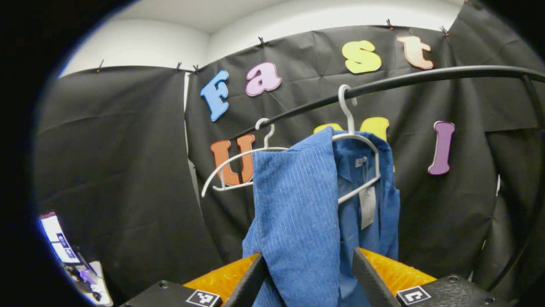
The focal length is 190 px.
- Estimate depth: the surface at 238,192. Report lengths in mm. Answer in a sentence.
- Measured from the camera, the surface at 238,192 is 969 mm away.
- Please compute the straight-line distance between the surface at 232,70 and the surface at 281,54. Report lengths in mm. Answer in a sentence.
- The real-world distance between the surface at 232,70 and the surface at 281,54 is approximately 307 mm.
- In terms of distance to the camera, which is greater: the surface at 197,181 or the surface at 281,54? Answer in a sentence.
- Between the surface at 281,54 and the surface at 197,181, the one that lies farther from the camera is the surface at 197,181.
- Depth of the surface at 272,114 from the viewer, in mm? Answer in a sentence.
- The surface at 272,114 appears at a camera distance of 900 mm.
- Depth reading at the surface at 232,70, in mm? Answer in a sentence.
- The surface at 232,70 has a depth from the camera of 982 mm.
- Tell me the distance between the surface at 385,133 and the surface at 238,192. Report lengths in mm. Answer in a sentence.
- Taking depth into account, the surface at 385,133 and the surface at 238,192 are 804 mm apart.
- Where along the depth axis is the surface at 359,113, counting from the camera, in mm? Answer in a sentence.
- From the viewpoint of this photo, the surface at 359,113 is 719 mm away.
